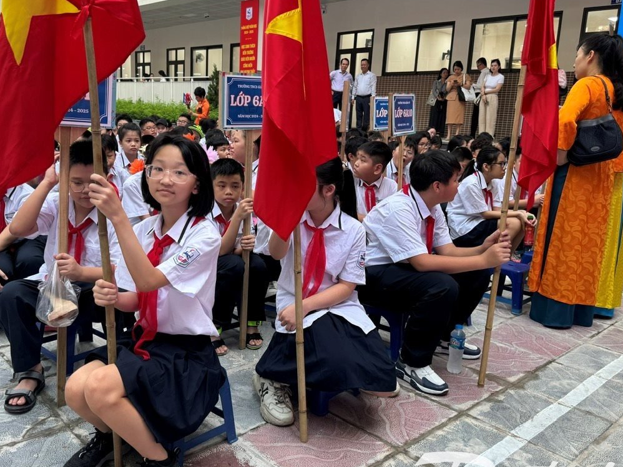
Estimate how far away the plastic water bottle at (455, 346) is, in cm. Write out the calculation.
Opposite edges: (458, 324), (454, 373)
Actual span ≈ 30.2 cm
Span in the image = √((458 − 454)² + (373 − 324)²) = 49 px
Focal length ≈ 550 px
Distance from the camera = focal length × actual span / span in the image = 550 × 30.2 / 49 = 339.0 cm
